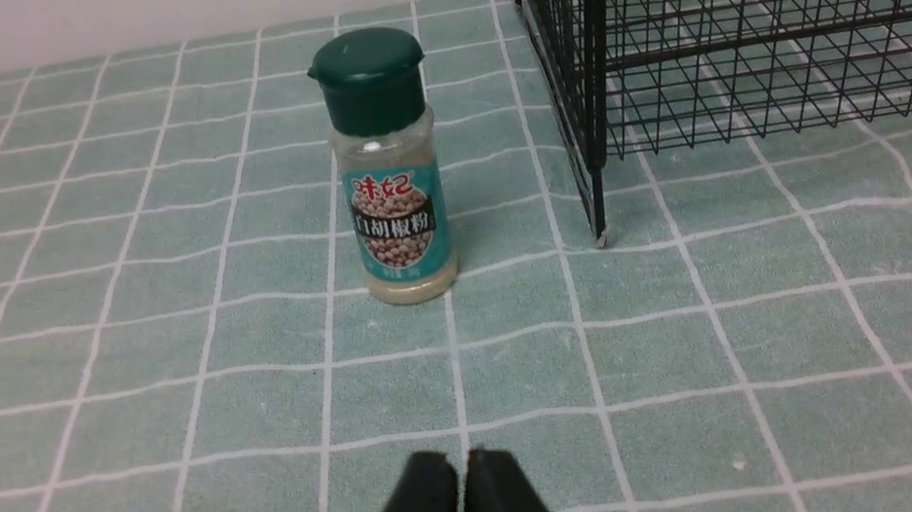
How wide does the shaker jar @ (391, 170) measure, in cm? 3 centimeters
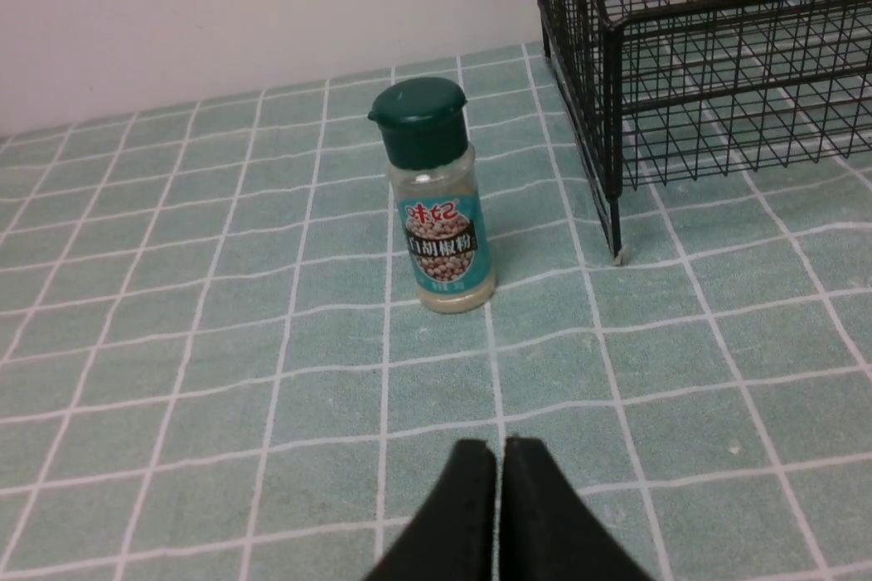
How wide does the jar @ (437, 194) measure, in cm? 3 centimeters
